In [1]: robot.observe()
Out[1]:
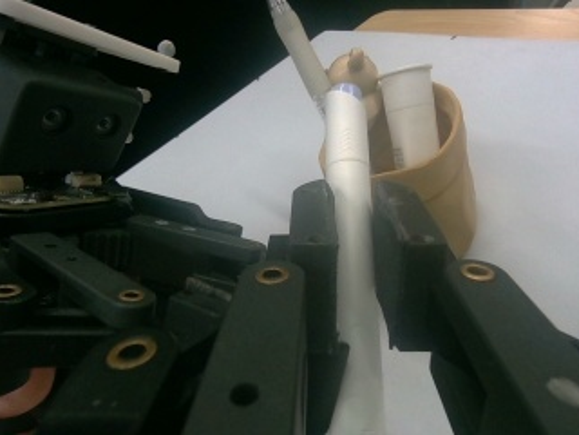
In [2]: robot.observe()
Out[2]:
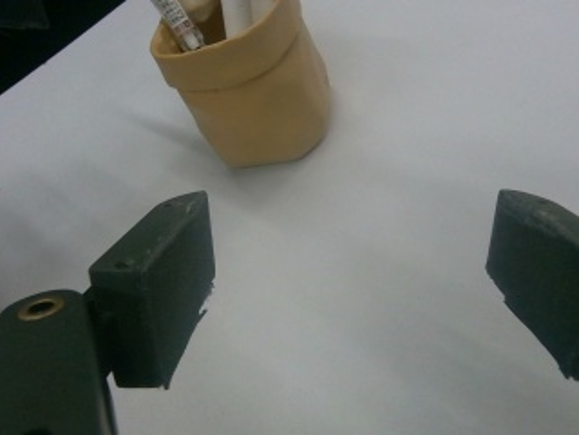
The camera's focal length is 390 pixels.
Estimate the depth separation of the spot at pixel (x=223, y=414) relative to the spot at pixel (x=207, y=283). About 0.054 m.
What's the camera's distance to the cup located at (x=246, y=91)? 0.177 m or so.
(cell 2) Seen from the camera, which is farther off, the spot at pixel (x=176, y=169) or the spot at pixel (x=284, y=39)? It would be the spot at pixel (x=176, y=169).
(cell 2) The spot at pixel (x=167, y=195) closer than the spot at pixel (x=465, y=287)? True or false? False.
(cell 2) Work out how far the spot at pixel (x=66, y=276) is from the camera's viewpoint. Looks like 0.228 m.
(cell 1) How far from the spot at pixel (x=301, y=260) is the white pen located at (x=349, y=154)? I'd say 0.034 m.
